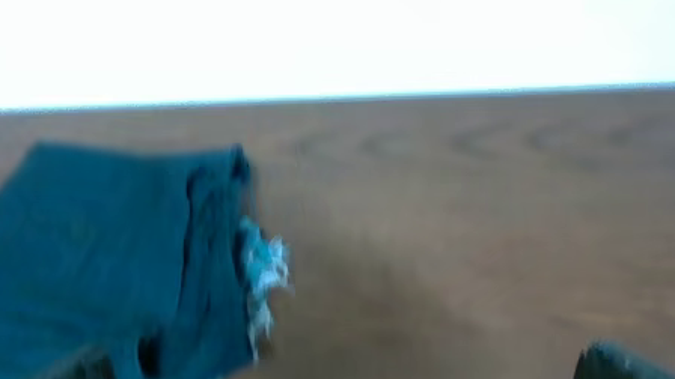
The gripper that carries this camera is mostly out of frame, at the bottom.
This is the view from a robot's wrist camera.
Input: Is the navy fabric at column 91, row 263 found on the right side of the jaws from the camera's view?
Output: No
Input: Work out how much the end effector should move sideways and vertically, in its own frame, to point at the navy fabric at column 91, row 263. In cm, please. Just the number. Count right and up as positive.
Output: [-21.7, -15.9]
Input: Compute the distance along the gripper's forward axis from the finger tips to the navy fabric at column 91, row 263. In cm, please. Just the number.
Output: 27.4
